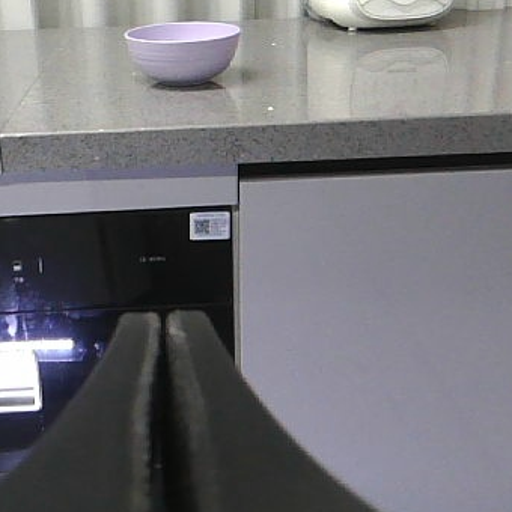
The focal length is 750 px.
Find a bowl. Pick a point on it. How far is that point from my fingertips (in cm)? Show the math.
Where the fingertips would meet: pixel (165, 368), depth ≈ 12.0 cm
Bowl: pixel (181, 53), depth ≈ 80.6 cm
Forward = object depth - fingertip depth = 80.6 - 12.0 = 68.6 cm
Right of the fingertips ≈ 1.8 cm
Down from the fingertips ≈ -16.8 cm
Straight-line distance = √(forward² + right² + down²) = √(68.6² + 1.8² + (-16.8)²) = 70.7 cm
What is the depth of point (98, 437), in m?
0.082
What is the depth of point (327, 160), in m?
0.722
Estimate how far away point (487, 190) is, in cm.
73.9
